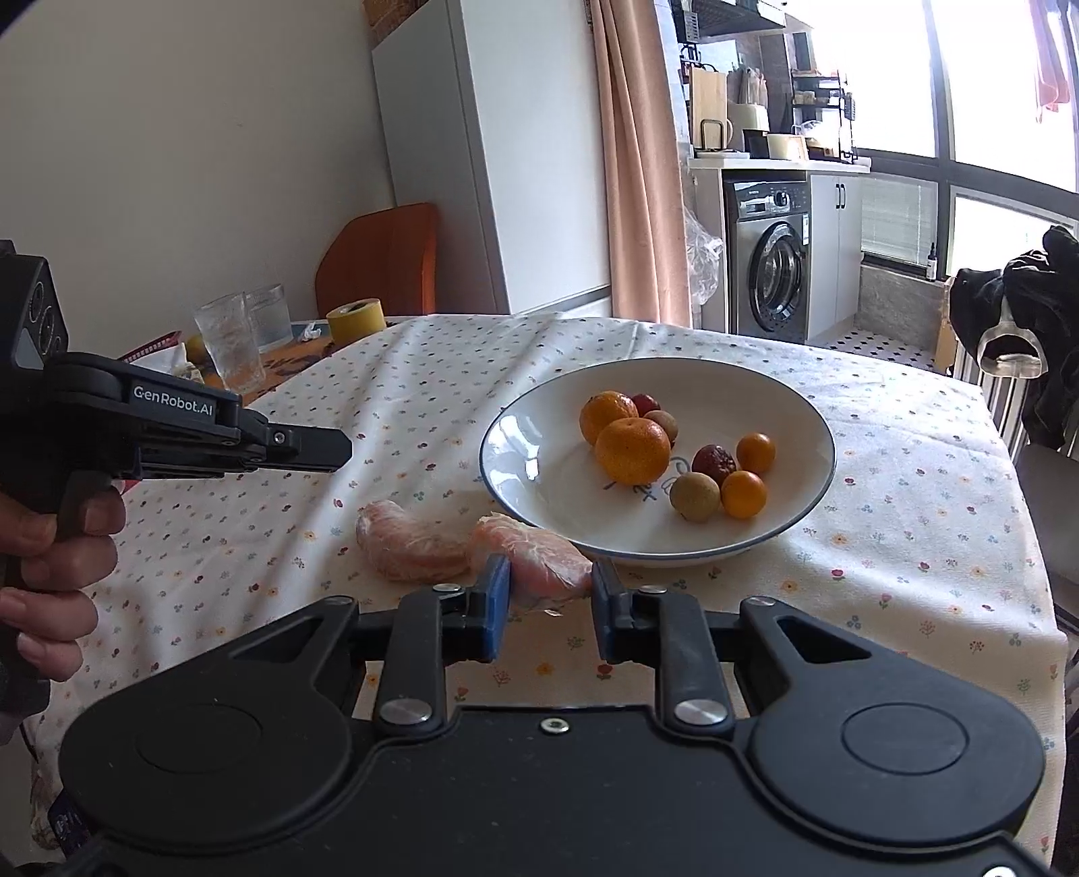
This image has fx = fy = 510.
Reading the scene right to left like a line of text, which comes first, the peeled pomelo segment or the red date?
[A] the red date
[B] the peeled pomelo segment
Answer: A
In which direction, rightward or leftward from the camera, would a sideways sweep of the red date bring it into contact with the peeled pomelo segment?
[A] leftward
[B] rightward
Answer: A
